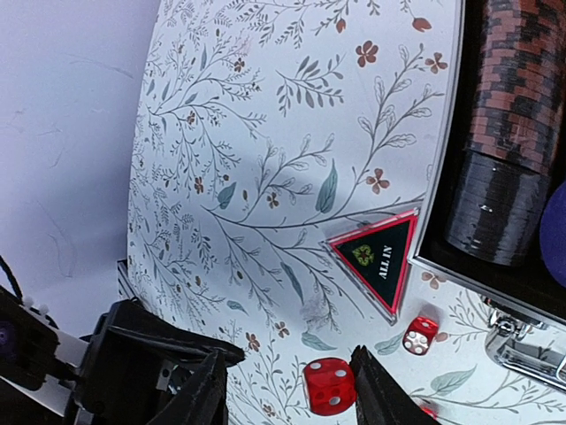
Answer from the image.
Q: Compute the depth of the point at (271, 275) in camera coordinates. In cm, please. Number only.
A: 23.3
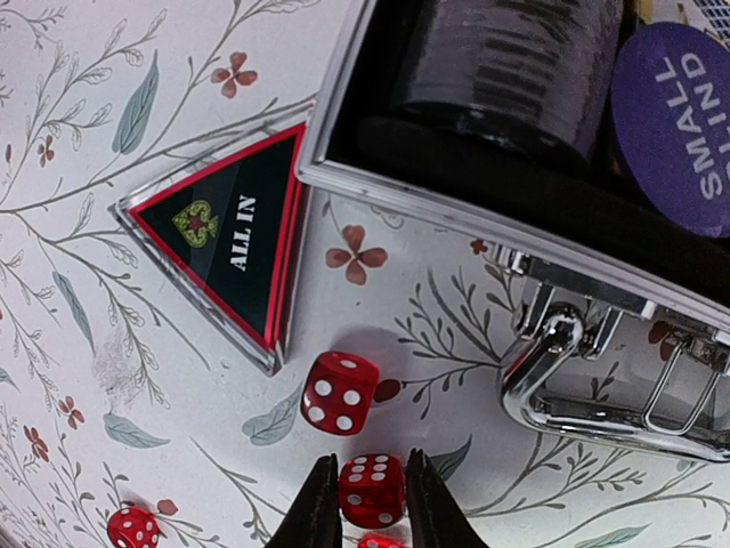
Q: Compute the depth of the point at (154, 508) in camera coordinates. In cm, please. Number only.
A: 11.6
